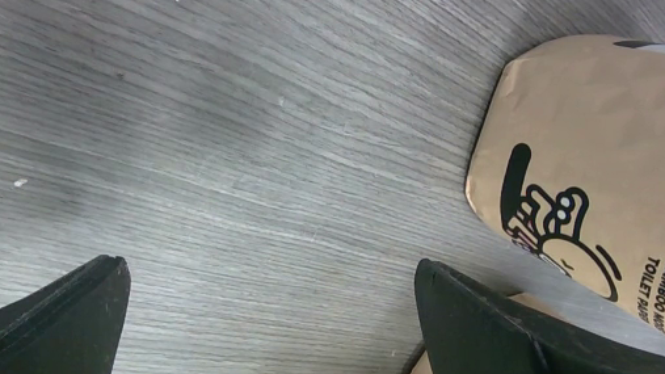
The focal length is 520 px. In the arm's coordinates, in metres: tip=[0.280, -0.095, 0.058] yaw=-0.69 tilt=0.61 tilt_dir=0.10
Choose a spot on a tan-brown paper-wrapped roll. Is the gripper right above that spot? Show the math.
Tan-brown paper-wrapped roll: pixel (585, 172)
Spot straight below the gripper: (215, 205)
Gap right in the image ≈ 0.127 m
Gap up in the image ≈ 0.009 m
Image right, in the arm's axes = (cos(yaw), sin(yaw)) = (cos(-0.69), sin(-0.69)) = (0.771, -0.637)
Image up, in the arm's axes = (-sin(yaw), cos(yaw)) = (0.637, 0.771)
Move = gap right · image right + gap up · image up = 0.127 · (0.771, -0.637) + 0.009 · (0.637, 0.771) = (0.104, -0.074) m
Goal = tip + move = (0.280, -0.095) + (0.104, -0.074) = (0.384, -0.169) m
Distance to move = √(0.104² + (-0.074)²) = 0.128 m
Lined up (within 0.02 m)? 0.128 ≥ 0.02, so no
